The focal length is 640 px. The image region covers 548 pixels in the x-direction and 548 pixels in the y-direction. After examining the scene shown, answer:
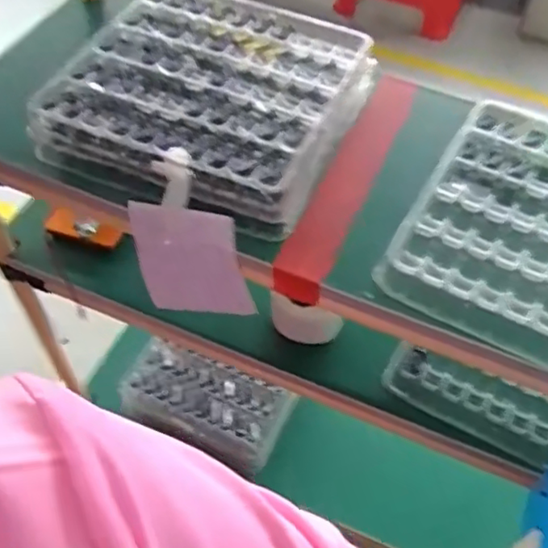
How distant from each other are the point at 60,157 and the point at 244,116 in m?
0.175

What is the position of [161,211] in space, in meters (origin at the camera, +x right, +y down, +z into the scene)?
(-0.099, -0.055, 0.570)

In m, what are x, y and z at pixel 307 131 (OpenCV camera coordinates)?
(0.031, -0.129, 0.581)

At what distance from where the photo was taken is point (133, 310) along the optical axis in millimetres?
734

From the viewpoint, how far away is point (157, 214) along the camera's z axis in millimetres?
572

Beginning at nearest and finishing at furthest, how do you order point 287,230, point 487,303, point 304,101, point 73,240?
point 487,303, point 287,230, point 304,101, point 73,240

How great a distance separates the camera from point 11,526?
0.157 metres

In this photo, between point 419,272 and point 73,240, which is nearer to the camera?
point 419,272

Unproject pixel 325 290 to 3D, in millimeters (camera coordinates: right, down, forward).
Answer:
(44, 14, 540)

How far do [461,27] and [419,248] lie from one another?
2043 millimetres

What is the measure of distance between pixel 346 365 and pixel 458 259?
0.719 feet

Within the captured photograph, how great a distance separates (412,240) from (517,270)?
92 millimetres

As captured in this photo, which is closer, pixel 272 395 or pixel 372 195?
pixel 372 195

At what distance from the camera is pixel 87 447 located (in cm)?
17.5

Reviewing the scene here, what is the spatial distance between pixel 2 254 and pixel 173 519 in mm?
653

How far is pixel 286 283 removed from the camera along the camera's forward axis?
1.845ft

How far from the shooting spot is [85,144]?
0.591 metres

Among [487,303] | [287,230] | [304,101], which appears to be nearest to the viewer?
[487,303]

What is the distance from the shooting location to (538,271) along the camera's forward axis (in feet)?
1.737

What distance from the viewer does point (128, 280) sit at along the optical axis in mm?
729

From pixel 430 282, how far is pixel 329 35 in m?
0.319

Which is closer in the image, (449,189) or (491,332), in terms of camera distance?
(491,332)

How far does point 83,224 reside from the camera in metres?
0.761
